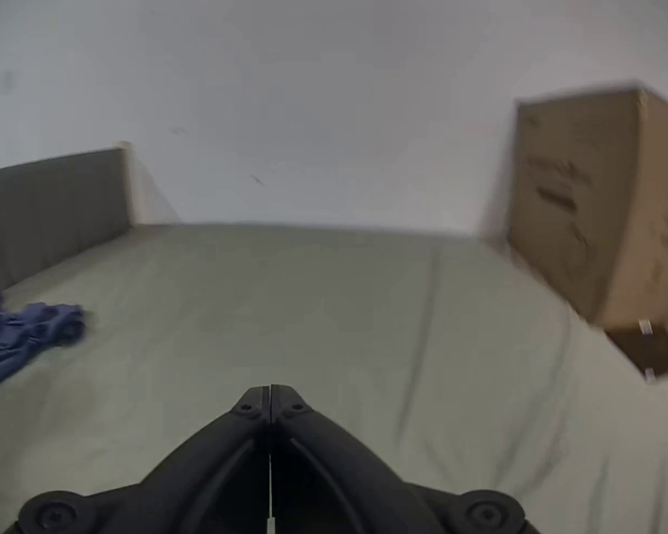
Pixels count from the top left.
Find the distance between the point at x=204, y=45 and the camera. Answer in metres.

about 0.886 m

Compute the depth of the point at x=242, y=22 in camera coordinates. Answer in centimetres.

about 85.1 cm

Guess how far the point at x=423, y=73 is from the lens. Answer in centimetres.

about 89.6 cm

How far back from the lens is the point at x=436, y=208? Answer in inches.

about 42.1 in

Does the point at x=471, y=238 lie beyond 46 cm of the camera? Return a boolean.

true

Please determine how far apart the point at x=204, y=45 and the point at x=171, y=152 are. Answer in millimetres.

about 450 mm

